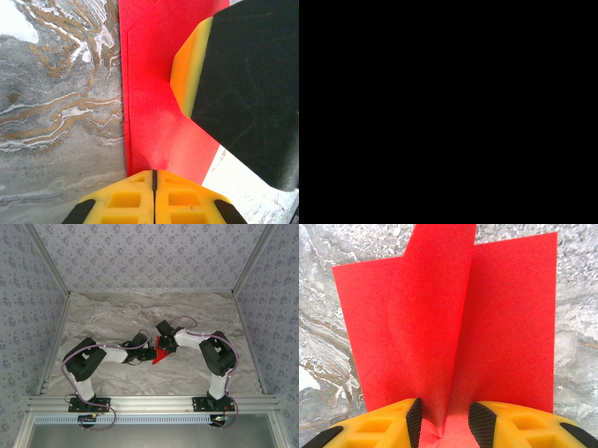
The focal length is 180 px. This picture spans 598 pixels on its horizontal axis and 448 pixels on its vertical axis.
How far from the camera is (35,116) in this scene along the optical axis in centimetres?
6.1

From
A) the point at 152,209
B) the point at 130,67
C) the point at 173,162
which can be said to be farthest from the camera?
the point at 173,162

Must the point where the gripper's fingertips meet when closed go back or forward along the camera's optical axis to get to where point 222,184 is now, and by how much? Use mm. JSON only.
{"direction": "forward", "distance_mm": 55}

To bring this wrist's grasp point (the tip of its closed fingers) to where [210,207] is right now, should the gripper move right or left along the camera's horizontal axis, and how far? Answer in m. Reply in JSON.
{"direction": "right", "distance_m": 0.018}

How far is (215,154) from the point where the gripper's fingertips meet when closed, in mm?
54

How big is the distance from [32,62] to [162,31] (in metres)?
0.059

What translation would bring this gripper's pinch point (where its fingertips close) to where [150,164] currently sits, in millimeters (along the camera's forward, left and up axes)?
(0, 2, 8)

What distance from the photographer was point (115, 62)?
0.258 ft

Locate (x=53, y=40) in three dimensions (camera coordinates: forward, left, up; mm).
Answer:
(63, 34, 25)

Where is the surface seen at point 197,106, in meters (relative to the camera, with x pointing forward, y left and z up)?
(0.068, -0.017, 0.002)

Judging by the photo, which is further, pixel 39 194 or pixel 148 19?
pixel 148 19

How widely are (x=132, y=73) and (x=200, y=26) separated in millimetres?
35

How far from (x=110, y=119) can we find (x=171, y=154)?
42 millimetres

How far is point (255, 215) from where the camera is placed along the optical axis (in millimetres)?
202

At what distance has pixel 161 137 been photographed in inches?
3.76

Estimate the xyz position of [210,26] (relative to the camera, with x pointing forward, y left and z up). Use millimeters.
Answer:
(61, -20, 29)

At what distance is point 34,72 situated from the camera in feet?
0.197

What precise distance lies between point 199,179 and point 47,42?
0.374ft

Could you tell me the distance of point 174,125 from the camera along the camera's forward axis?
0.100 metres

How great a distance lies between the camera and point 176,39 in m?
0.096

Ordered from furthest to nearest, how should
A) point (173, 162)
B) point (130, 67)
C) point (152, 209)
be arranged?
1. point (173, 162)
2. point (130, 67)
3. point (152, 209)

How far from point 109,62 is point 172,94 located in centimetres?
3.7

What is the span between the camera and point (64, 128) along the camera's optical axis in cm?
6.8

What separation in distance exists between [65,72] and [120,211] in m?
0.052

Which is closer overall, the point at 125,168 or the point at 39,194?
the point at 39,194

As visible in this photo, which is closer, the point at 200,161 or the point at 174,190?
the point at 174,190

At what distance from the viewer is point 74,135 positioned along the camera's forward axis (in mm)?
70
